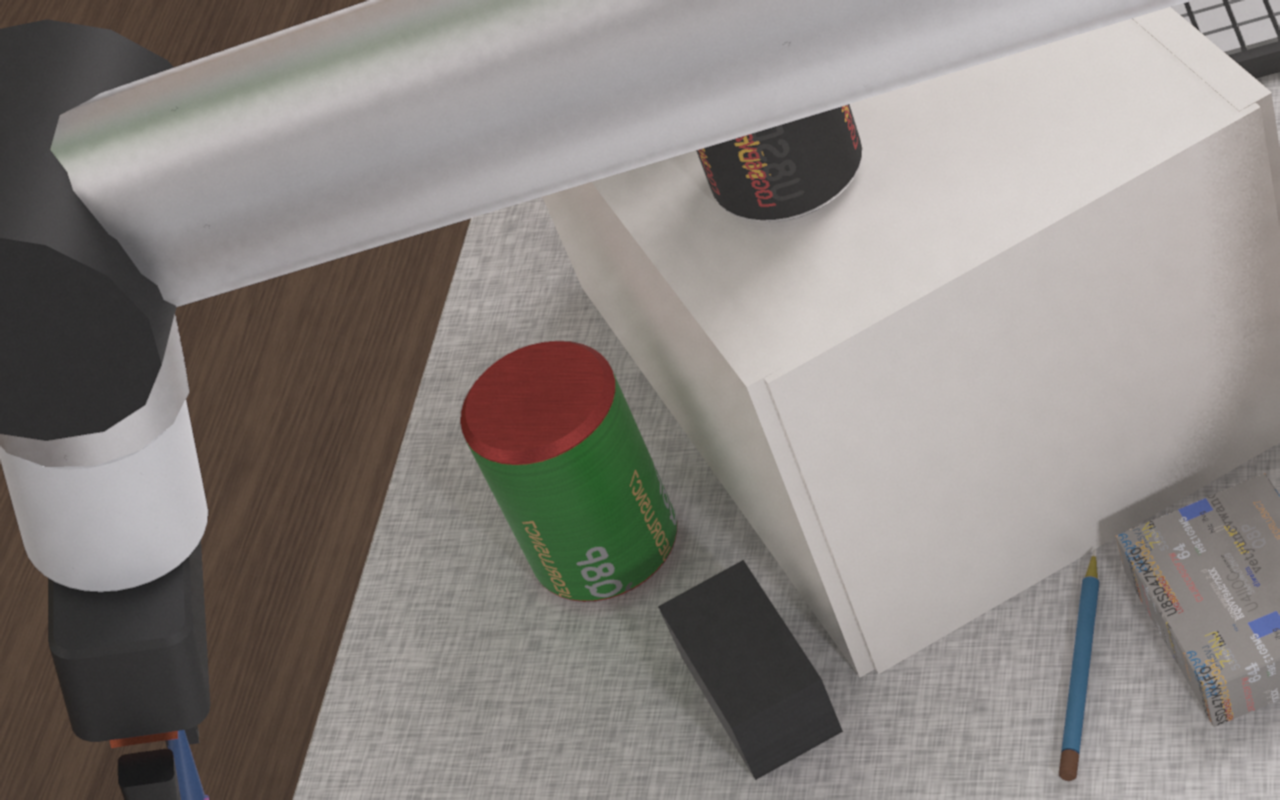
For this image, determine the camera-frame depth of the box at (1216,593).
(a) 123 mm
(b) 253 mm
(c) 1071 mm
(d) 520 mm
c
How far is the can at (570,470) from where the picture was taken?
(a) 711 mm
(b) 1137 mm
b
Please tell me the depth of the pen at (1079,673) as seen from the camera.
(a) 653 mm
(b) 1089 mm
b
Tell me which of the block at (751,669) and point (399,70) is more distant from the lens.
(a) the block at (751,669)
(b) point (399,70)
a
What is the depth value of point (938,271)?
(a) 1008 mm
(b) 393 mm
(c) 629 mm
a
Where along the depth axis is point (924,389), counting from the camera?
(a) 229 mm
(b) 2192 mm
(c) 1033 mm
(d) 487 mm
c
